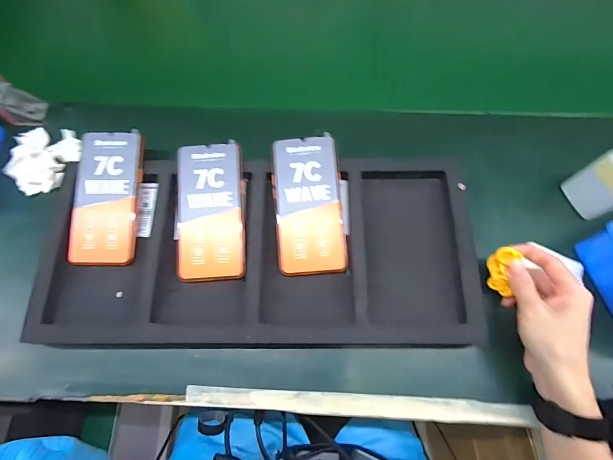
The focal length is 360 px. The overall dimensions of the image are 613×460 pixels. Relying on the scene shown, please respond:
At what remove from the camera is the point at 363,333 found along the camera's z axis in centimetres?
37.1

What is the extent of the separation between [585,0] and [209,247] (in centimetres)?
120.2

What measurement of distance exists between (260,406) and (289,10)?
1.54 m

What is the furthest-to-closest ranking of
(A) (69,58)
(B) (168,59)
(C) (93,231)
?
(B) (168,59) > (A) (69,58) > (C) (93,231)

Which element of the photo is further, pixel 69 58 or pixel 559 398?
pixel 69 58

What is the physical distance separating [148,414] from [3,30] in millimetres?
1203

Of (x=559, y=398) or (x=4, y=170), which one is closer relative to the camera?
(x=559, y=398)

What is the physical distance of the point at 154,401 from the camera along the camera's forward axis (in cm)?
37.3

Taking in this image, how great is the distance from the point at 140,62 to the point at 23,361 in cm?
160.7

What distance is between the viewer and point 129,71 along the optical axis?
163.7 centimetres

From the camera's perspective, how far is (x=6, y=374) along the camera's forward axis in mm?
371

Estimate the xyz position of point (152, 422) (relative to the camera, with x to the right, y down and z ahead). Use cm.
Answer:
(-42.8, 53.4, 96.0)

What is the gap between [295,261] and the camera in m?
0.40

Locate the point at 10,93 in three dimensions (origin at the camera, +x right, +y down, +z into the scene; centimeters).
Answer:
(-39.9, -18.3, 48.2)

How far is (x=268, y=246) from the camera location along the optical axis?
406 mm

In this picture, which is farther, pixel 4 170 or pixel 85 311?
pixel 4 170

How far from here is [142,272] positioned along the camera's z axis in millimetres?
396

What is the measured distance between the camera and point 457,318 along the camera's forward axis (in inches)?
14.75

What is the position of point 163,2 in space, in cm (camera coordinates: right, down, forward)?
(-57.5, -91.2, 146.1)

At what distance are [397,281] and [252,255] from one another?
6.53 inches

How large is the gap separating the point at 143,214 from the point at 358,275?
27.4cm

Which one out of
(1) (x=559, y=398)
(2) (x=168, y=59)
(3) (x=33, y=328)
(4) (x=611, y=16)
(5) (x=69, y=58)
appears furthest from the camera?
(2) (x=168, y=59)

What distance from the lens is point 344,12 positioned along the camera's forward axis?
4.916ft
